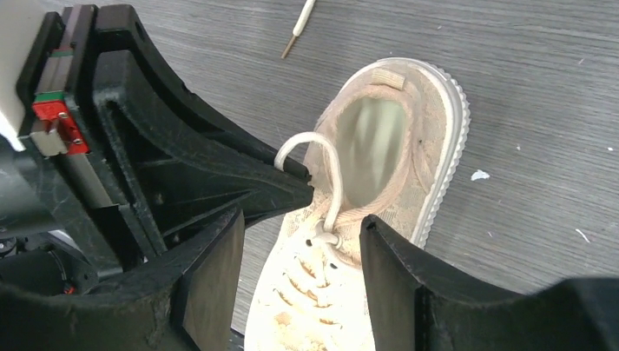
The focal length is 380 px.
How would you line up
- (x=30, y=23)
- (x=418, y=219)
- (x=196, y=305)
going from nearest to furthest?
(x=196, y=305), (x=30, y=23), (x=418, y=219)

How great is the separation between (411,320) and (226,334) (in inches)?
2.67

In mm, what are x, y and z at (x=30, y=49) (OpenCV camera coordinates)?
(-86, -39, 114)

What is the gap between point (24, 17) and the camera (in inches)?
4.40

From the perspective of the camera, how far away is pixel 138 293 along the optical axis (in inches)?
2.81

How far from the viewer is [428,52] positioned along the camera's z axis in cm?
23.8

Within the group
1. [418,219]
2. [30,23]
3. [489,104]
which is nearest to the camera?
[30,23]

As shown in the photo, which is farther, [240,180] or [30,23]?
[240,180]

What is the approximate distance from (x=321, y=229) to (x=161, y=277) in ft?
0.415

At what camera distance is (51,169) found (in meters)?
0.110

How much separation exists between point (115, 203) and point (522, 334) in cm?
12.9

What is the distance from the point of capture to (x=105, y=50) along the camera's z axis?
0.427ft

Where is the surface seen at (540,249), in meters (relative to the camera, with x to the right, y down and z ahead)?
(0.139, 0.045, 0.225)

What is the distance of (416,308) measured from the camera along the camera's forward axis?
7.3 cm

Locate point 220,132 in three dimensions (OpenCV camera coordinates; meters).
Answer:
(-0.040, -0.019, 0.168)

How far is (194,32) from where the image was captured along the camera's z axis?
30.7cm

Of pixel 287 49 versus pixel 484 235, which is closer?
pixel 484 235

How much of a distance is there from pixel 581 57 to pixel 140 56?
225 millimetres

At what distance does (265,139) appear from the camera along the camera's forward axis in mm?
292

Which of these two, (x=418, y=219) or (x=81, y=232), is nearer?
(x=81, y=232)

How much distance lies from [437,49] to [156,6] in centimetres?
23.7

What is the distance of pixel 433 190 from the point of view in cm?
19.6

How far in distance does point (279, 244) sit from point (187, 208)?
0.081 meters
